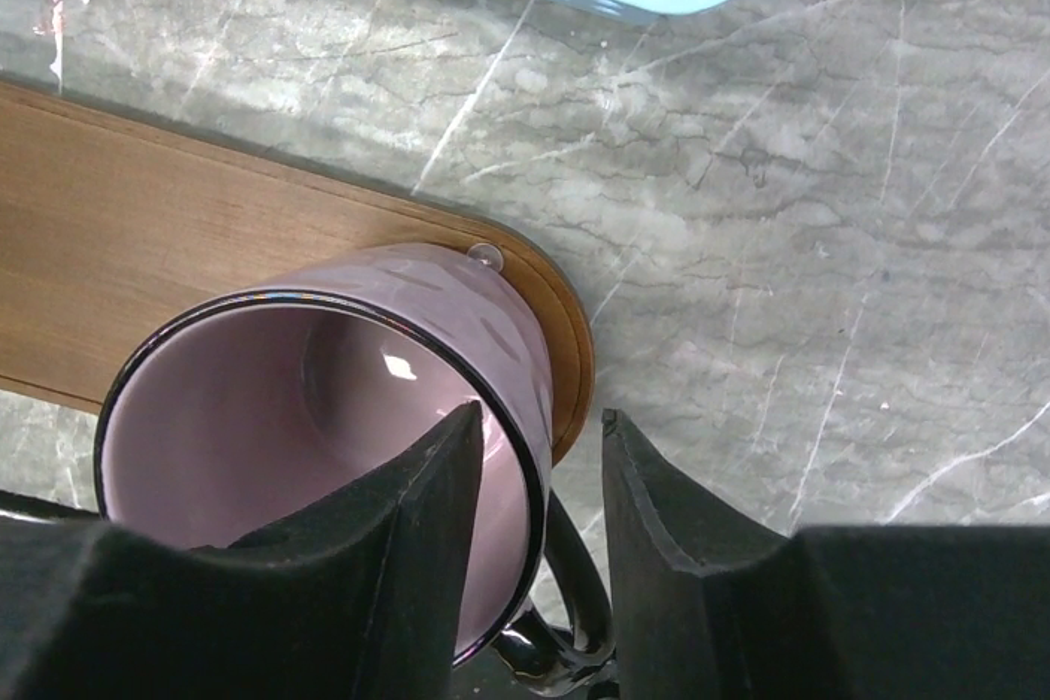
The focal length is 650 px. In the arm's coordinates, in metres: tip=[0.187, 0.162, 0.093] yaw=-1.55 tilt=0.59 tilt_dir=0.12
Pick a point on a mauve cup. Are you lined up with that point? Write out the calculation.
Mauve cup: pixel (276, 393)
Spot straight below the gripper: (538, 420)
Offset right in the picture ≈ -0.075 m
Offset up in the picture ≈ -0.003 m
Picture right, in the arm's axes = (cos(yaw), sin(yaw)) = (cos(-1.55), sin(-1.55)) = (0.021, -1.000)
Picture up, in the arm's axes = (-sin(yaw), cos(yaw)) = (1.000, 0.021)
Move = offset right * picture right + offset up * picture up = -0.075 * (0.021, -1.000) + (-0.003) * (1.000, 0.021) = (-0.005, 0.075) m
Target = tip + move = (0.187, 0.162) + (-0.005, 0.075) = (0.182, 0.237) m
Distance to move = sqrt((-0.005)^2 + 0.075^2) = 0.075 m
Lined up (within 0.02 m)? 0.075 >= 0.02, so no
